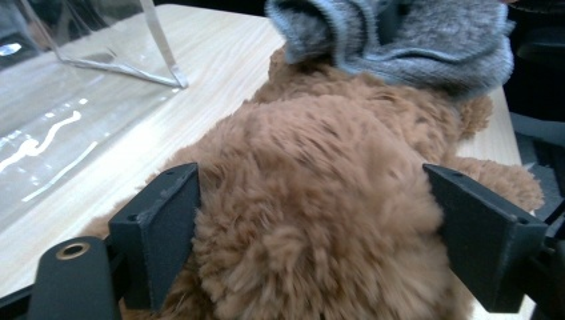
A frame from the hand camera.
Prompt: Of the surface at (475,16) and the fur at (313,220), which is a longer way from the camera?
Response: The surface at (475,16).

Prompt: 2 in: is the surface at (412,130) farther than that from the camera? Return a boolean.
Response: True

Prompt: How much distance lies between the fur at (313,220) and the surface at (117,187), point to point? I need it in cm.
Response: 21.3 cm.

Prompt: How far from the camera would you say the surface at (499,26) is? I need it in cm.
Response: 16.7 cm.

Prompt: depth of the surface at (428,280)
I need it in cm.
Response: 7.8 cm.

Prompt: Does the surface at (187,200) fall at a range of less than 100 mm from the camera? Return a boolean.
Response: True

